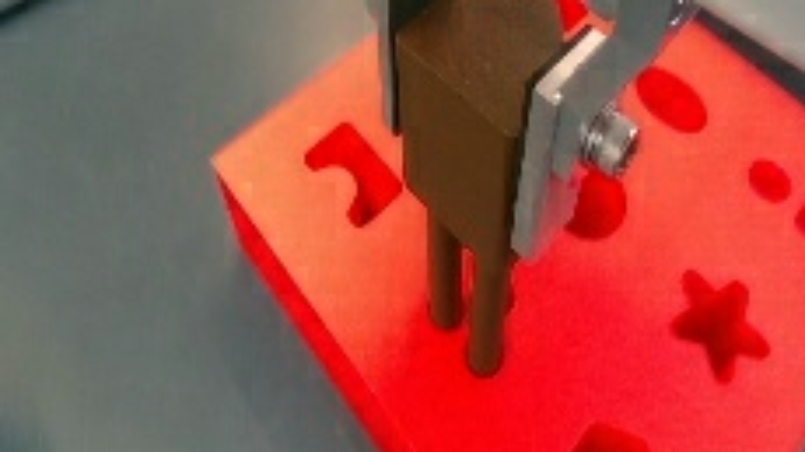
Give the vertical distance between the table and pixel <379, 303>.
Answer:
0.050 metres
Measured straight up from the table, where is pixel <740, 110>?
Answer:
0.049 metres
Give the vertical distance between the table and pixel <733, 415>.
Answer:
0.050 metres
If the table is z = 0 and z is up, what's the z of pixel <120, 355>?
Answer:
0.000 metres
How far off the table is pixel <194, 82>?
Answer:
0.000 metres
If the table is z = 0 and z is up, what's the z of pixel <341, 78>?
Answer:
0.049 metres
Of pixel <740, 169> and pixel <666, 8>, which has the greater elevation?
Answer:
pixel <666, 8>
